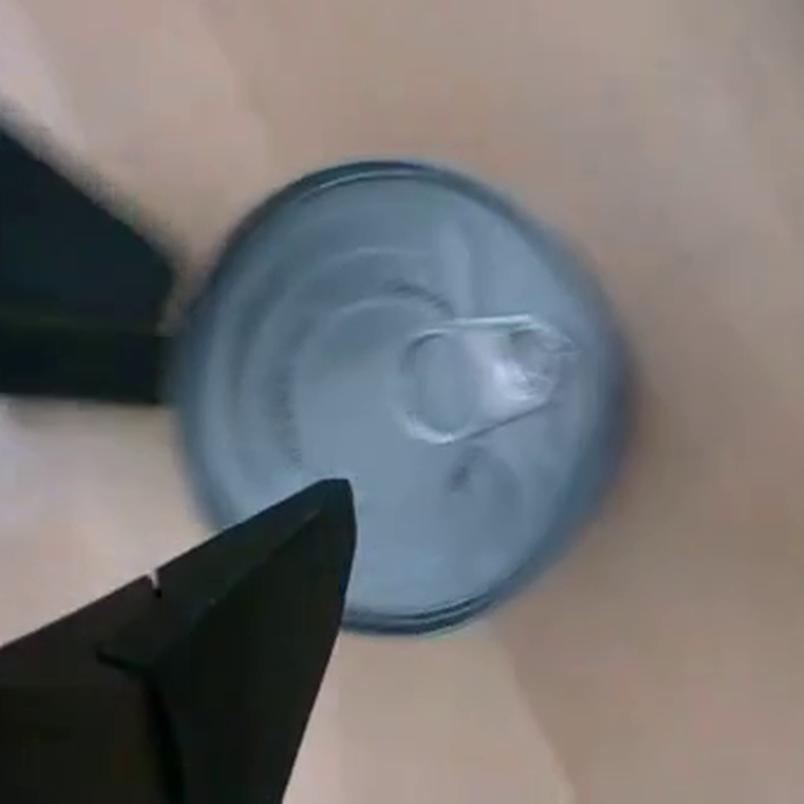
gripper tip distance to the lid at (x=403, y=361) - 6cm.
